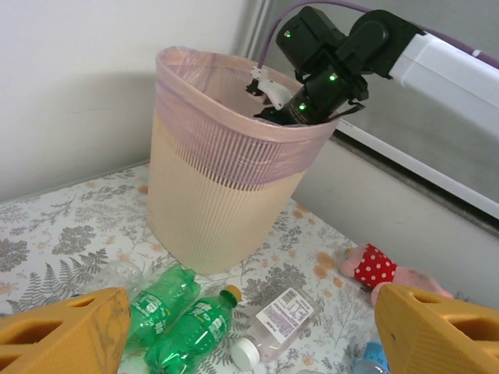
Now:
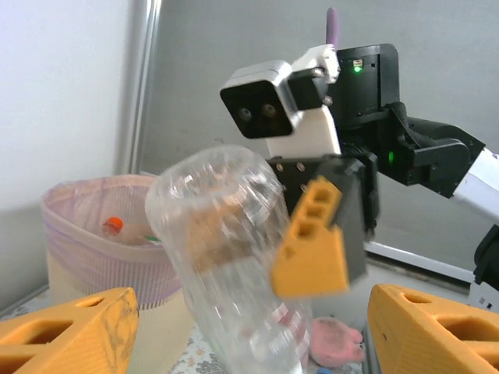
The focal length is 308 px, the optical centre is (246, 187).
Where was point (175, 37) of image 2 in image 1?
out of view
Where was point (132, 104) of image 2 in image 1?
out of view
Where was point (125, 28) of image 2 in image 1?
out of view
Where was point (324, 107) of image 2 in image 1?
out of view
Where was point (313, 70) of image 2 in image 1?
moved
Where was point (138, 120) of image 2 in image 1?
[253, 6]
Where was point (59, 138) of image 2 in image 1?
[174, 10]
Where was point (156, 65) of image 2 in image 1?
out of view
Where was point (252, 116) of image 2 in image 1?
moved
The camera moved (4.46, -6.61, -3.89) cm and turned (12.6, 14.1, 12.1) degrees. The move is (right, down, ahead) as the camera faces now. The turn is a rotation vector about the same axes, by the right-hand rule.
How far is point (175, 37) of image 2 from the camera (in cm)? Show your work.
Same point in image 1: out of view, so can't triangulate
Estimated depth ~ 79.7 cm
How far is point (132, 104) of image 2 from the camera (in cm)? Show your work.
Same point in image 1: out of view, so can't triangulate
Estimated depth ~ 81.7 cm
